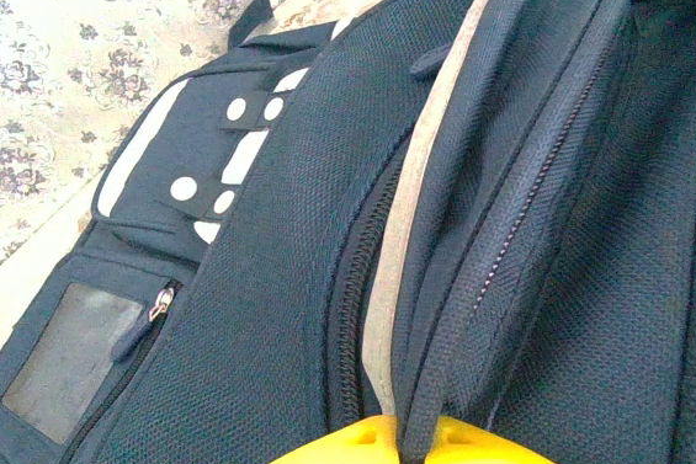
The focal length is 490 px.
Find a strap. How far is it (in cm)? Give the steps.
Pixel: (259, 12)
Endpoints: (228, 38), (269, 3)
Size in the image = √((269 − 228)² + (38 − 3)²) = 54 px
Actual size ≈ 5.4 cm
Depth = focal length × actual size ÷ size in the image = 490 × 5.4 ÷ 54 = 49.0 cm
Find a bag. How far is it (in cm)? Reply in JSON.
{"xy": [510, 166], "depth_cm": 8.5}
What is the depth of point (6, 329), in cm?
36.4
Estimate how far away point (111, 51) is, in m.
0.387
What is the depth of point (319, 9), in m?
0.466
